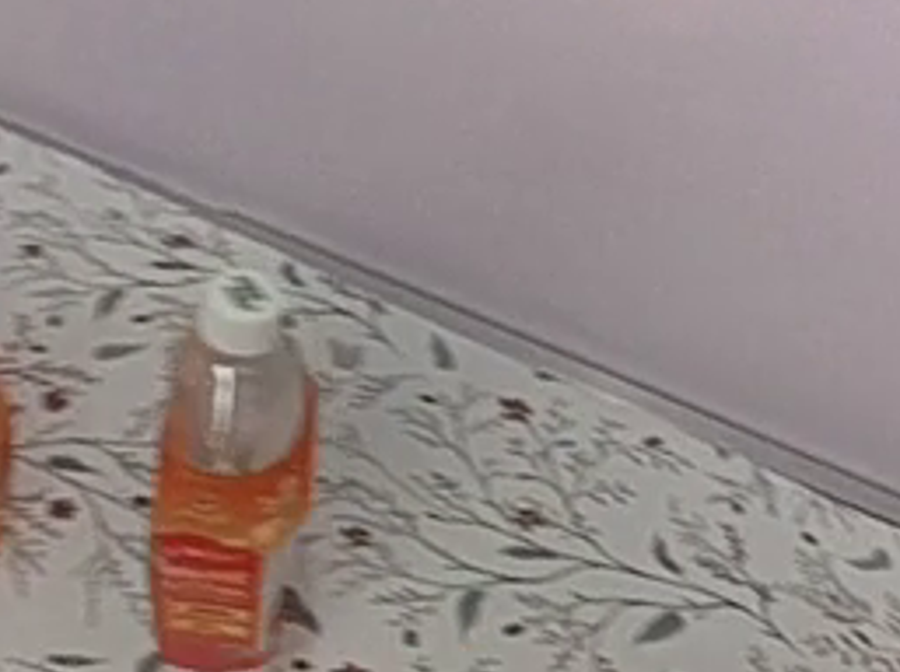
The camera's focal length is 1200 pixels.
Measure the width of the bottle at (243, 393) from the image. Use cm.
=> 5.6 centimeters
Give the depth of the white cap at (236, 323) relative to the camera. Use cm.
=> 41.8 centimeters
